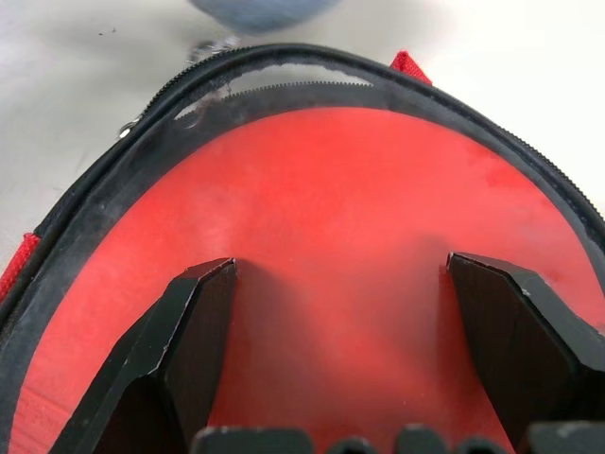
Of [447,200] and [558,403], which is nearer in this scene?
[558,403]

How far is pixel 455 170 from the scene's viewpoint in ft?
0.396

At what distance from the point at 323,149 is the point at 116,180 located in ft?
0.208

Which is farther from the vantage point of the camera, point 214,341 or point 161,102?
point 161,102

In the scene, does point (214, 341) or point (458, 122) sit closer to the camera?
point (214, 341)

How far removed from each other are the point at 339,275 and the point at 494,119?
0.300ft

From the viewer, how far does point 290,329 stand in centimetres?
9.7

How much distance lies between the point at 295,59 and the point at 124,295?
0.092 m

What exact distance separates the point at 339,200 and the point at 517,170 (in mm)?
61

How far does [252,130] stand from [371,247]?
5.3 centimetres

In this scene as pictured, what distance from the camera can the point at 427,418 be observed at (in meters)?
0.083

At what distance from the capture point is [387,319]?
9.9 centimetres

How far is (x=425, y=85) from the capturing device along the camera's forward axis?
0.133 meters

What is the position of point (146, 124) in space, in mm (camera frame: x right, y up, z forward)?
(-47, 32, 115)

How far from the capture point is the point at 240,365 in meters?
0.092

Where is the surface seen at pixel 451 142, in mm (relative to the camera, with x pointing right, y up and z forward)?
(52, 29, 126)

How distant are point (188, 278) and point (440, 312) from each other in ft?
0.217

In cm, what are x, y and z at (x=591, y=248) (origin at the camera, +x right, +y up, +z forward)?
(8.7, -0.6, 10.9)

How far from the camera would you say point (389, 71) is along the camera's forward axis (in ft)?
0.433

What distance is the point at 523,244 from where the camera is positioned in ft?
0.358

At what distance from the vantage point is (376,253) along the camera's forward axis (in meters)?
0.107
